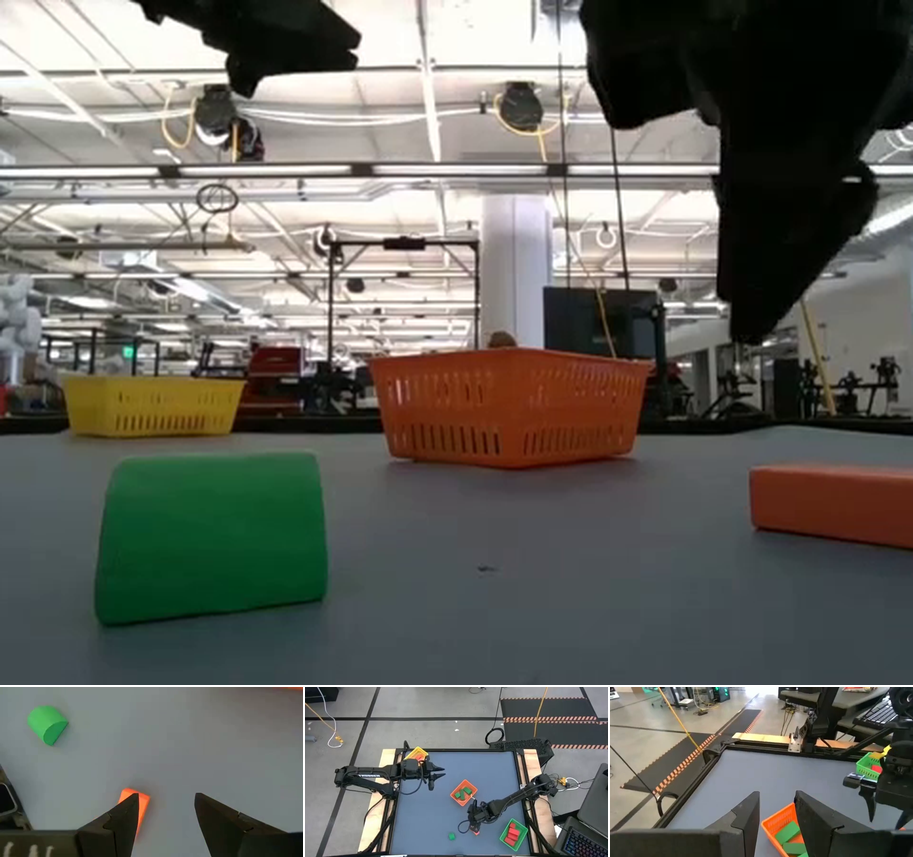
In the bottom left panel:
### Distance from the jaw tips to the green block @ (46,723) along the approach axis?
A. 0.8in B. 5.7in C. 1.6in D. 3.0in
D. 3.0in

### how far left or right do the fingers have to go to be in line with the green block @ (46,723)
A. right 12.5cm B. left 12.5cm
B. left 12.5cm

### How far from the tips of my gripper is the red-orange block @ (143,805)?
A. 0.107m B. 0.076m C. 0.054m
C. 0.054m

